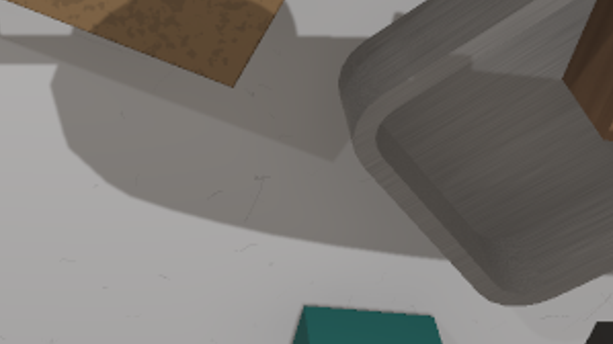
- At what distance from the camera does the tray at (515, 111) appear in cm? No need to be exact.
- 26 cm
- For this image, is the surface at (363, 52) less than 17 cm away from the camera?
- no
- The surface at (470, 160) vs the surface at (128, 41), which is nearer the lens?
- the surface at (128, 41)
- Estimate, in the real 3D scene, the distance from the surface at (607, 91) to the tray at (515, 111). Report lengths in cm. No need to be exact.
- 3 cm
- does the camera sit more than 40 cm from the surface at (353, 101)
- no
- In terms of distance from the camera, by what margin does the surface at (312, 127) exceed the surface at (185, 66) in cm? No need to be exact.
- 6 cm
